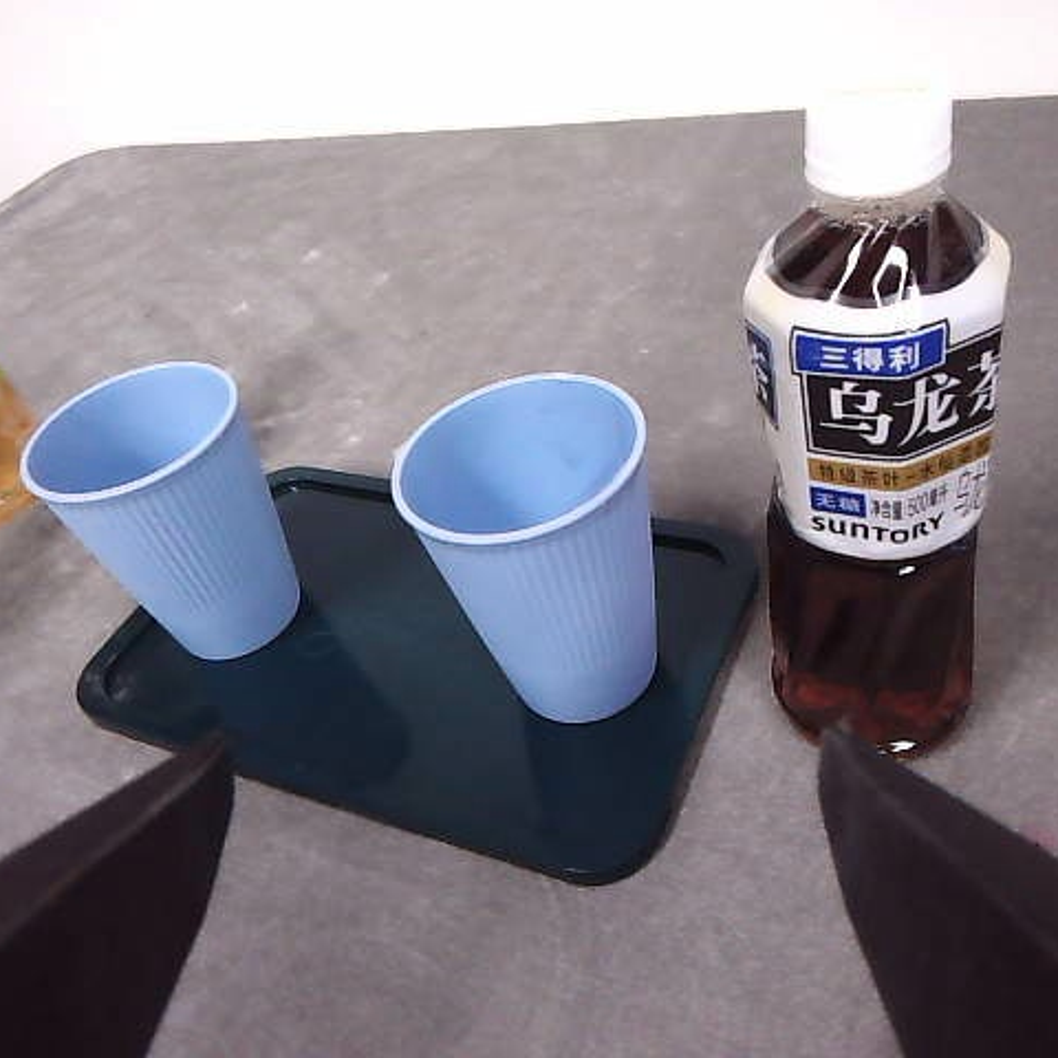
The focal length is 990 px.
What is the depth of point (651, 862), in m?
0.32
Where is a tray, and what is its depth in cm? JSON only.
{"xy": [378, 710], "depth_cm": 38.9}
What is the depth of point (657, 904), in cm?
31.2
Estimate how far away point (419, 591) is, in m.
0.43
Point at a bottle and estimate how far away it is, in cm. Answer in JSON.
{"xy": [876, 296], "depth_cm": 21.9}
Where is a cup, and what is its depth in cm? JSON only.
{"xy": [206, 519], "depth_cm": 37.3}
